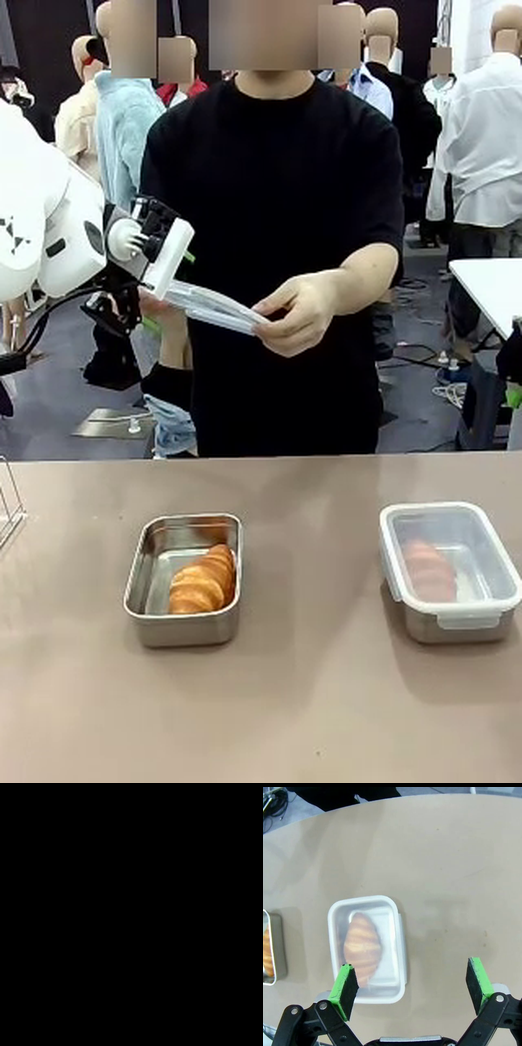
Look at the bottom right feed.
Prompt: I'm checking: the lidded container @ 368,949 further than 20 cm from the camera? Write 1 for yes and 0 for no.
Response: 1

